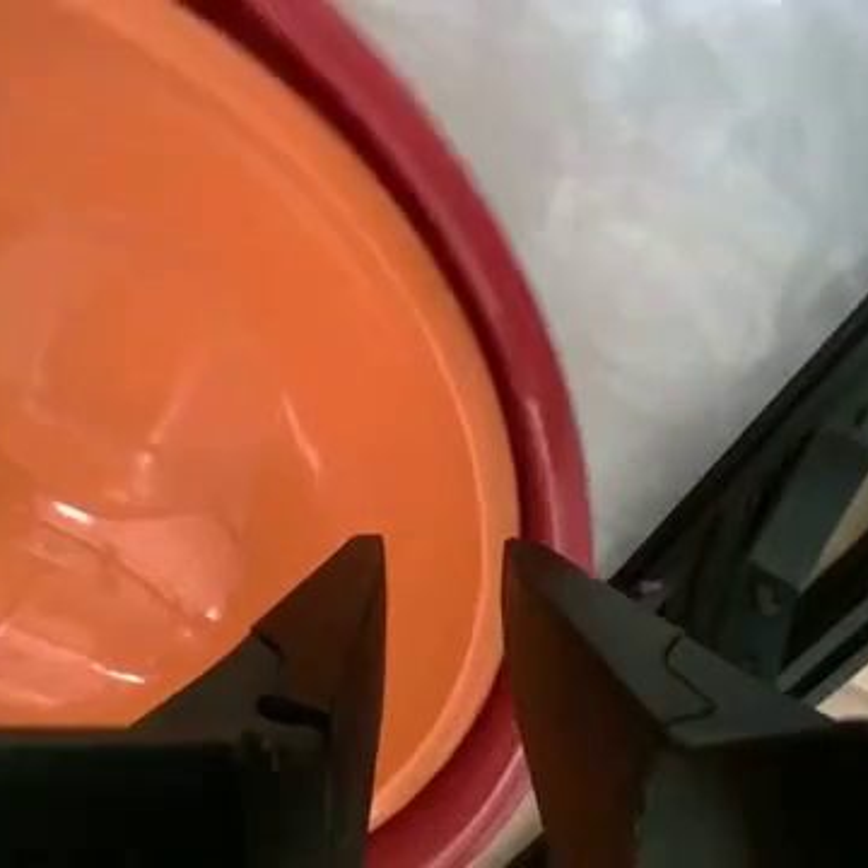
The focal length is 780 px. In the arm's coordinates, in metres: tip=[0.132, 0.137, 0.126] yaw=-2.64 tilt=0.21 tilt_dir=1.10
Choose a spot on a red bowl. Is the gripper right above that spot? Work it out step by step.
Red bowl: at (550, 435)
Where the gripper would land: (468, 332)
Offset right in the image ≈ 0.017 m
Offset up in the image ≈ 0.004 m
Image right, in the arm's axes = (cos(yaw), sin(yaw)) = (cos(-2.64), sin(-2.64)) = (-0.877, -0.481)
Image up, in the arm's axes = (-sin(yaw), cos(yaw)) = (0.481, -0.877)
Move = offset right × image right + offset up × image up = 0.017 × (-0.877, -0.481) + 0.004 × (0.481, -0.877) = (-0.013, -0.012) m
New position = tip + move = (0.132, 0.137) + (-0.013, -0.012) = (0.119, 0.125) m
Distance to move = √((-0.013)² + (-0.012)²) = 0.018 m
Lined up (within 0.02 m)? 0.018 < 0.02, so yes
